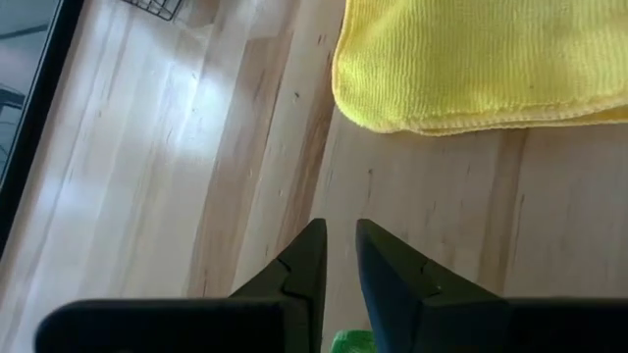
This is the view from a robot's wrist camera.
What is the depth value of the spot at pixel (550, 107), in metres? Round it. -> 0.13m
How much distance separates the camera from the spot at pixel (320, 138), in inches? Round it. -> 7in
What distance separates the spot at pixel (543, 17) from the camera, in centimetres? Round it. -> 13cm
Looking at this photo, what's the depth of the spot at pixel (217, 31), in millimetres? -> 258mm
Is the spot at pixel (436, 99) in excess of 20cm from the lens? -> Nope
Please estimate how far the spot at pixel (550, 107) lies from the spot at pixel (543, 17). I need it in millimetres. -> 41mm
